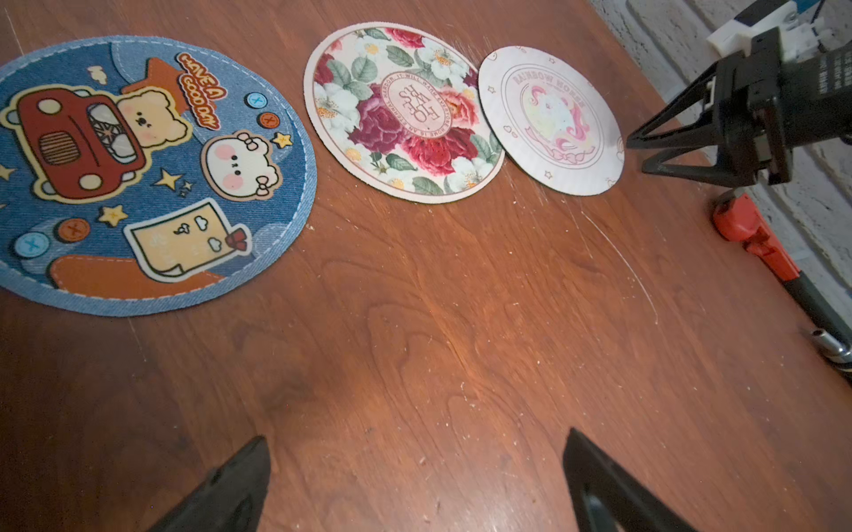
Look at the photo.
Aligning with the blue coaster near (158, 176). Lateral correction? Vertical correction? (in cm) Digits only. Positive means right and down. Answer: [-15.9, -5.5]
Please report the distance between the lens and the blue coaster. (in cm) Digits only. Answer: 18.1
